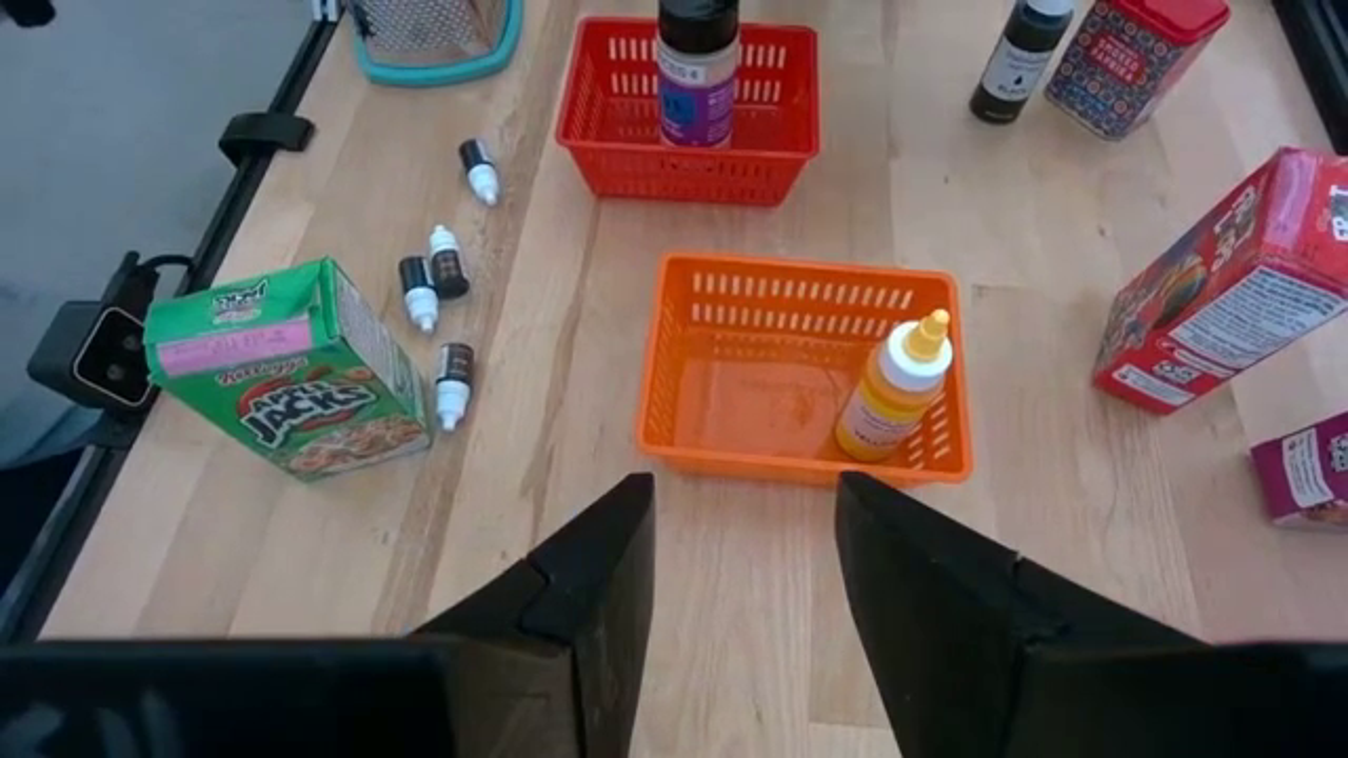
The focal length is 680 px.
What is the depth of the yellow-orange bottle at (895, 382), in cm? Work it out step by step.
Real span: about 3.1 cm
Edge pixels: (865, 367), (931, 400)
Span in the image = sqrt((931 - 865)^2 + (400 - 367)^2) = 74 px
Depth = focal length * real span / span in the image = 680 * 3.1 / 74 = 28.5 cm
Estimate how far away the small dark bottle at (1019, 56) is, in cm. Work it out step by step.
Real span: about 3.3 cm
Edge pixels: (1000, 46), (1045, 69)
Span in the image = sqrt((1045 - 1000)^2 + (69 - 46)^2) = 51 px
Depth = focal length * real span / span in the image = 680 * 3.3 / 51 = 44.0 cm
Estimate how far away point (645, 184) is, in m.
0.427
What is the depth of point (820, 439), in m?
0.371
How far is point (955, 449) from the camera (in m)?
0.312
